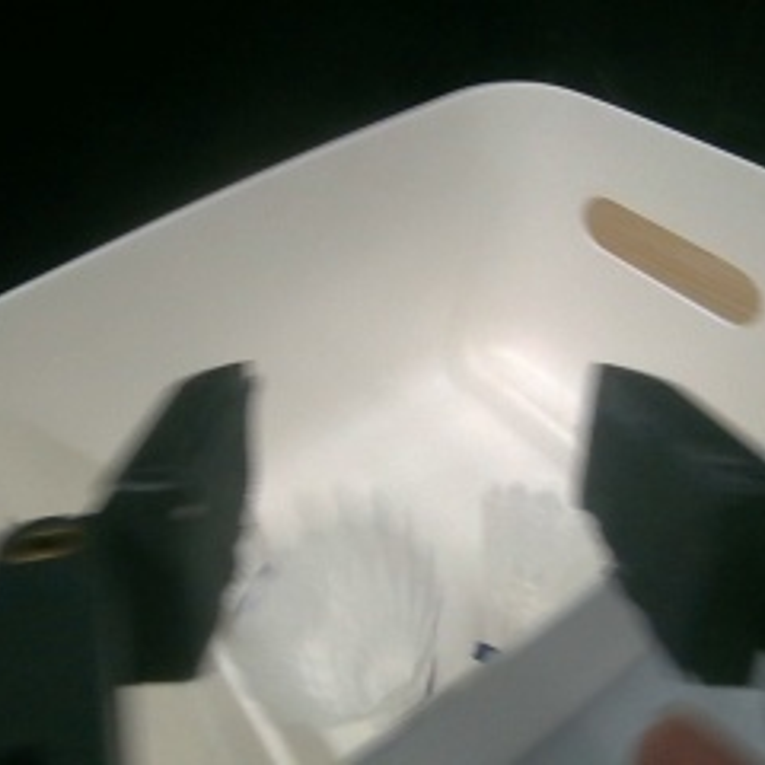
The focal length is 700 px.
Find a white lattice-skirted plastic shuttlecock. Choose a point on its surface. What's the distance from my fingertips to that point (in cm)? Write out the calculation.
Where the fingertips would meet: pixel (404, 421), depth: about 11.2 cm
White lattice-skirted plastic shuttlecock: pixel (333, 616), depth: about 29.4 cm
Ahead = object depth - fingertip depth = 29.4 - 11.2 = 18.2 cm
Right of the fingertips: about -1.6 cm
Down from the fingertips: about 9.3 cm
Total distance = sqrt(ahead^2 + right^2 + down^2) = sqrt(18.2^2 + (-1.6)^2 + 9.3^2) = 20.5 cm
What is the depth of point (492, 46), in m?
1.317
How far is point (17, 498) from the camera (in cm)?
22.9
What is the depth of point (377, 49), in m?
1.207
